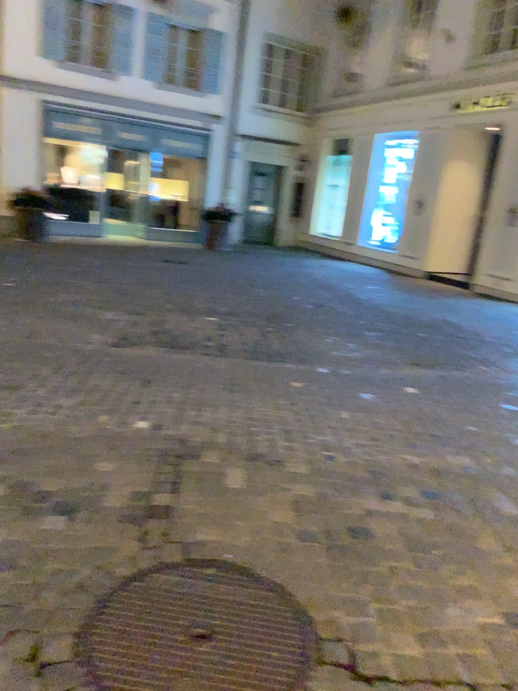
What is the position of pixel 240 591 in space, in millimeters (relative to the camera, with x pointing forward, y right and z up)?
(1981, -62, -874)

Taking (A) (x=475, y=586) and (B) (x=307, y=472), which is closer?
(A) (x=475, y=586)

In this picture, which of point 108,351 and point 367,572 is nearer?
point 367,572

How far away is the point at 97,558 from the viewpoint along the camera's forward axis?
81.7 inches

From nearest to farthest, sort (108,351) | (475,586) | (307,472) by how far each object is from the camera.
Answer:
(475,586) < (307,472) < (108,351)

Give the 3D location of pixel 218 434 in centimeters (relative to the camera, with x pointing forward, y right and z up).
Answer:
(318, -22, -54)

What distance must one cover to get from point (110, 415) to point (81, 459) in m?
0.56

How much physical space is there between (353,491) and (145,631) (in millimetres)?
1238

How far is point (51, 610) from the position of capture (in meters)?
1.81

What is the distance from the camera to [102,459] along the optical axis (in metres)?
2.77

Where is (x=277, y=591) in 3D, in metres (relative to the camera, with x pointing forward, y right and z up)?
(2.00, 0.07, -0.88)

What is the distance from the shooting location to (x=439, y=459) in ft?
10.3

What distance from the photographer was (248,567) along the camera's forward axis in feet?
6.92

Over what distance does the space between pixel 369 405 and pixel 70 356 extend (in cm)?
222

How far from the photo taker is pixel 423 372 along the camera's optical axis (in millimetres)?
4797

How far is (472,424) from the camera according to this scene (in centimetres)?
373

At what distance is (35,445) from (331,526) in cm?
148

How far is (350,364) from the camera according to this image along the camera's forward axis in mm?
4848

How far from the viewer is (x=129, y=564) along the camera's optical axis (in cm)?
207

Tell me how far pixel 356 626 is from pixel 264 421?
5.40 ft

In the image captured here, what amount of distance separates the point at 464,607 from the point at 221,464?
1272 millimetres

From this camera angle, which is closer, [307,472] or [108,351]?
[307,472]

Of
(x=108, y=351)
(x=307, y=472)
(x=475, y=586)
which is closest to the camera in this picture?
(x=475, y=586)
